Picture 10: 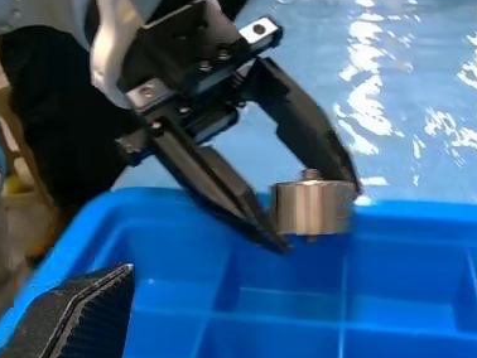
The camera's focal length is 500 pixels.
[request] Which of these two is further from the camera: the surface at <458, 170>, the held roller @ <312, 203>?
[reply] the surface at <458, 170>
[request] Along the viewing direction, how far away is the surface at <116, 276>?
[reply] 3.6 inches
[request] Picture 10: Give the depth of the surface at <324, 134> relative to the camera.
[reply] 8.9 inches
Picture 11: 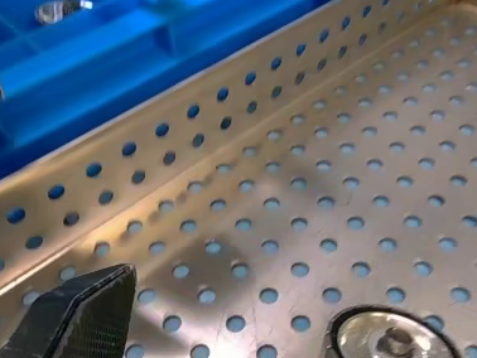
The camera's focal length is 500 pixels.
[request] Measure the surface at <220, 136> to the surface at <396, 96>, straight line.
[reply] 3.5 inches
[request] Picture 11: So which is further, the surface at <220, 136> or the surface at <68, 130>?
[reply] the surface at <220, 136>
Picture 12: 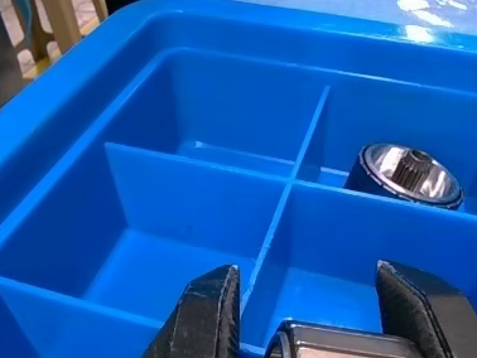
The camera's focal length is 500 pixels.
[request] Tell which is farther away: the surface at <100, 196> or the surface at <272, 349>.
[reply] the surface at <100, 196>
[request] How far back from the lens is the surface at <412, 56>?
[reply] 6.0 inches
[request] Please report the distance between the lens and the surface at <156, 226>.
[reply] 6.3 inches
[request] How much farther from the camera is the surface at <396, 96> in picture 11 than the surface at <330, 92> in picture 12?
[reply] 2.9 inches
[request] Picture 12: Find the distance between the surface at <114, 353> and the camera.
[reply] 4.4 inches
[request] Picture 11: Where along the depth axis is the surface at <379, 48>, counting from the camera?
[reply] 10.5 inches
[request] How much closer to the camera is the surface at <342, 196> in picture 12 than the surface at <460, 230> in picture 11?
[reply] 2.0 inches
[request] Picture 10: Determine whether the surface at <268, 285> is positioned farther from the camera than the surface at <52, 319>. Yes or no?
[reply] yes
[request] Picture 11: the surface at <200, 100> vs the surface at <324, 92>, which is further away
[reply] the surface at <324, 92>
